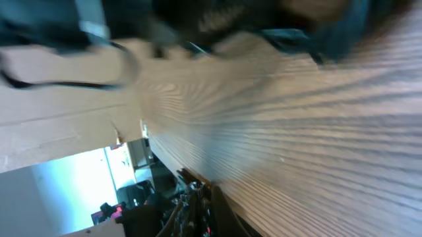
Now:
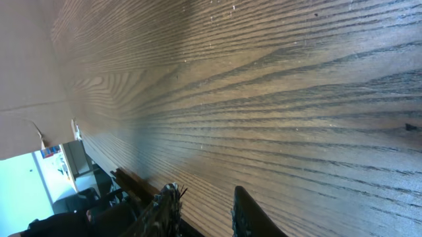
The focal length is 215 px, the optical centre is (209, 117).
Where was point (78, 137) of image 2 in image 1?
[145, 136]
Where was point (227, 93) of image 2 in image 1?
[320, 111]
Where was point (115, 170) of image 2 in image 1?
[180, 170]
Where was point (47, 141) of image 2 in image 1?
[121, 137]
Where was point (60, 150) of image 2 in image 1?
[124, 144]
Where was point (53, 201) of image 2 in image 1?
[116, 188]
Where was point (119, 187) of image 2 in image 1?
[185, 186]
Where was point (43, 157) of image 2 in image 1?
[111, 148]
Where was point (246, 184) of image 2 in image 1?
[334, 204]
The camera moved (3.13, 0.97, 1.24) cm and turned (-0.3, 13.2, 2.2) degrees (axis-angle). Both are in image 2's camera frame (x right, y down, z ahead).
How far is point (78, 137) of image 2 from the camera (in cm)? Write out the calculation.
In image 1: (145, 136)
Lens distortion: small
With the camera's turn undone = (145, 136) rotated by (0.3, -13.2, -2.2) degrees = (87, 140)
Parallax in x = 87 - 78 = 9 px, too small to triangulate
Depth ≈ 80.6 cm
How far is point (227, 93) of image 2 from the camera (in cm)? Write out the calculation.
In image 1: (320, 111)
Lens distortion: small
With the camera's turn undone = (320, 111) rotated by (0.3, -13.2, -2.2) degrees = (263, 107)
Parallax in x = 263 - 227 = 36 px
Pixels from centre = 263 - 209 = 54 px
Depth = (focal length * move right - pixels from centre * move ahead) / parallax = (215 * 3.13 - 54 * 1.24) / 36 = (672.95 - 66.96) / 36 = 605.99 / 36 = 16.8 cm
